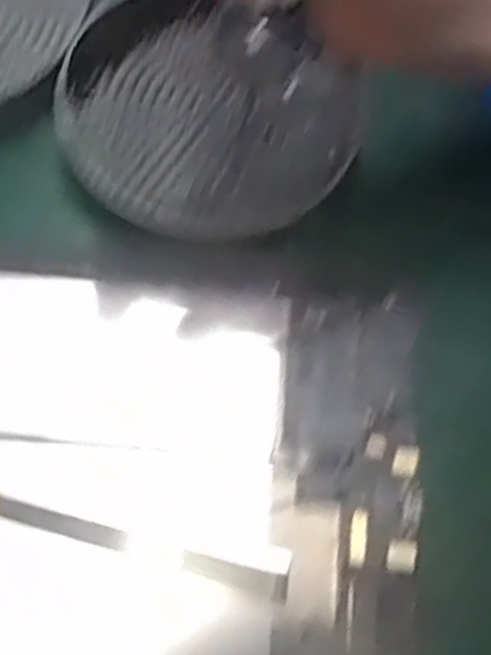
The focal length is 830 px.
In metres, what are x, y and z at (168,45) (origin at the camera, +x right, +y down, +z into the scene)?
(-0.032, -0.108, 0.358)

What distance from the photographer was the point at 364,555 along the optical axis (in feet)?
0.839

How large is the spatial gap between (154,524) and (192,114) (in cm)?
16.6

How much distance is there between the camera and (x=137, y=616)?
23.9 cm

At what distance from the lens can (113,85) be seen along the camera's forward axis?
350 mm

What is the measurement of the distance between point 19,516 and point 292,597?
90 mm

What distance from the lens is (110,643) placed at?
0.232m

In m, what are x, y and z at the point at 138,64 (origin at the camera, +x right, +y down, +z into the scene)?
(-0.044, -0.100, 0.355)

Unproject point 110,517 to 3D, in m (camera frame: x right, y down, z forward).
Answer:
(-0.043, 0.061, 0.258)

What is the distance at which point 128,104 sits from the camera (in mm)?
346

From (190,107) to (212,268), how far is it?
0.240 ft

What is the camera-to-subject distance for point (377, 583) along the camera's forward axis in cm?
25.3

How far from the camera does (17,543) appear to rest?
0.248 m

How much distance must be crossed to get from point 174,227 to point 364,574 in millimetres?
140

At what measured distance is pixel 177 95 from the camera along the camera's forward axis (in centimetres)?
34.7

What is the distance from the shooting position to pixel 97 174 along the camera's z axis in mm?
320
